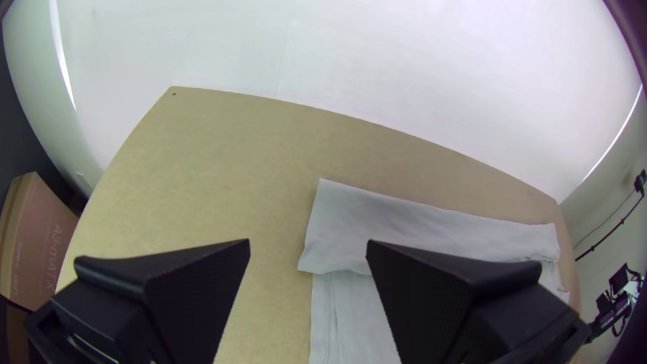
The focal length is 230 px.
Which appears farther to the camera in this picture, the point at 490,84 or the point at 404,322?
the point at 490,84

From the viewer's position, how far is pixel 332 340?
0.604 ft

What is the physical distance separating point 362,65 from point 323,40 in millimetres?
75

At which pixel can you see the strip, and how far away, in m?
(418, 222), 0.283 m

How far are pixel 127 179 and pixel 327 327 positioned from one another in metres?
0.290

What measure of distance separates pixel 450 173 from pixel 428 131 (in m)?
0.099

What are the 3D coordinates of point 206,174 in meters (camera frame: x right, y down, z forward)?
(-0.123, -0.012, 0.262)

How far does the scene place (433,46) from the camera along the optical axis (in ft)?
0.918

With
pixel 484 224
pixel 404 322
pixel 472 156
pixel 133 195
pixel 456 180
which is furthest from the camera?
pixel 472 156

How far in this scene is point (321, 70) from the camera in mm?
341

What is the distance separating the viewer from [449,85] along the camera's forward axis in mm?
329

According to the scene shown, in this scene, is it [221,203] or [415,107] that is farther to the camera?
[415,107]

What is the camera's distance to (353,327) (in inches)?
7.65

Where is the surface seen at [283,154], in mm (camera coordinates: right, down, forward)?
(-34, -41, 307)

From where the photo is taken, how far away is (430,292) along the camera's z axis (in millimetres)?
58

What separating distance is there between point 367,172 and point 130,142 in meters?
0.351

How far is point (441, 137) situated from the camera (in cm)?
41.8

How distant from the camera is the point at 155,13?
23.7cm
